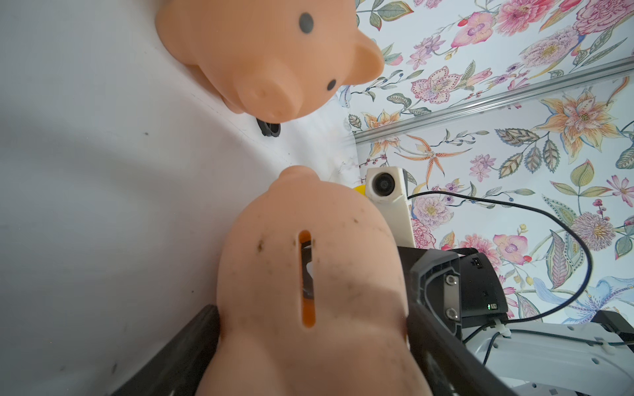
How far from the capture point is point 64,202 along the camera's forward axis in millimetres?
74

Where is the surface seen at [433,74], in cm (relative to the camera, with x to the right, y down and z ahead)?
(37.0, -34.5, 68.7)

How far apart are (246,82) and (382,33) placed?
1.938ft

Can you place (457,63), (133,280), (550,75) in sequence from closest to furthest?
(133,280) < (457,63) < (550,75)

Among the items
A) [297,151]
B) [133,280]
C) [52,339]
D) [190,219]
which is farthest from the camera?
[297,151]

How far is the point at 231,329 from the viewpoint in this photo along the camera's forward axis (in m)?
0.083

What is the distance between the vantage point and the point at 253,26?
0.313 feet

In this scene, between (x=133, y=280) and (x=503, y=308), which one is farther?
(x=503, y=308)

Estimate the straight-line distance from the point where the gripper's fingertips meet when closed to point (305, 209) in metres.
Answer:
0.044

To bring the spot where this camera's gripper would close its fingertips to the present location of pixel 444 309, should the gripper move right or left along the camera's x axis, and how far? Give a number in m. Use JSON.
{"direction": "right", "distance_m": 0.084}

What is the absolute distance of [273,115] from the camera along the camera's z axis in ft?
0.411

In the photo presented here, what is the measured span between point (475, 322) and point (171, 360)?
24.7 cm

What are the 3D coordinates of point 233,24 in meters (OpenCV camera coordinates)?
(-0.035, -0.068, 0.096)

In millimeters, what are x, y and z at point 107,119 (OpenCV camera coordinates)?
(-83, -27, 88)

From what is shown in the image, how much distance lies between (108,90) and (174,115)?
0.030m

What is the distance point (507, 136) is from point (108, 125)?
1.022 meters

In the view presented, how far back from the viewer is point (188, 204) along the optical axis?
11.8cm

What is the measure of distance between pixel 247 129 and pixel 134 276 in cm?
12.4

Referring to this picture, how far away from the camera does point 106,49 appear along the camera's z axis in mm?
92

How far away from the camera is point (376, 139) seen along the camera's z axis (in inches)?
36.36

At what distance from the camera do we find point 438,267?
140 mm

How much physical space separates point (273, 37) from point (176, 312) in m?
0.125

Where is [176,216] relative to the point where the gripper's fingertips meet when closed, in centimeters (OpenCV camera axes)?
(-6.9, -4.0, 1.5)

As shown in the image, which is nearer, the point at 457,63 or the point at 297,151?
the point at 297,151

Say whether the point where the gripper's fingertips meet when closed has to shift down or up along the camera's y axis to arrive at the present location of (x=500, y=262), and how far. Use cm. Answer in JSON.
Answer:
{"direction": "down", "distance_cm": 15.3}

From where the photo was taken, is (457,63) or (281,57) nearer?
(281,57)

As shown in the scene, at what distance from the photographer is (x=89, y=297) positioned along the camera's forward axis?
7.6 cm
